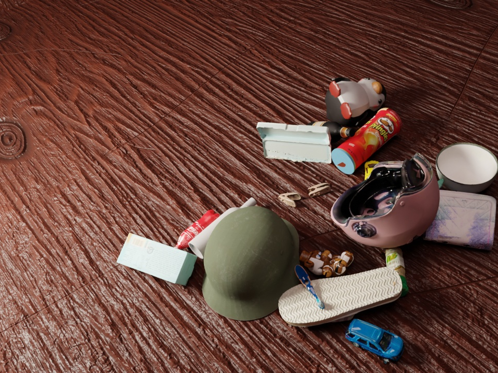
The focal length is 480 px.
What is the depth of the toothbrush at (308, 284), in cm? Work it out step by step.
Edges: (295, 265), (324, 308)
Actual size across the line of sight ≈ 10.9 cm
Size in pixels = √((324 - 295)² + (308 - 265)²) = 52 px
Distance = focal length × actual size / size in pixels = 480 × 10.9 / 52 = 100.6 cm
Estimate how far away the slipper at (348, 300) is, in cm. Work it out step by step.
Edges: (278, 309), (402, 285)
Actual size across the line of sight ≈ 26.7 cm
Size in pixels = √((402 - 278)² + (309 - 285)²) = 126 px
Distance = focal length × actual size / size in pixels = 480 × 26.7 / 126 = 101.7 cm
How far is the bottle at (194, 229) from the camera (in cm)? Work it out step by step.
Edges: (214, 210), (176, 248)
Actual size across the line of sight ≈ 13.1 cm
Size in pixels = √((214 - 176)² + (248 - 210)²) = 54 px
Distance = focal length × actual size / size in pixels = 480 × 13.1 / 54 = 116.4 cm
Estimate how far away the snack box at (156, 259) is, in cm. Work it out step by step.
Edges: (122, 248), (192, 271)
Actual size across the line of sight ≈ 17.2 cm
Size in pixels = √((192 - 122)² + (271 - 248)²) = 74 px
Distance = focal length × actual size / size in pixels = 480 × 17.2 / 74 = 111.6 cm
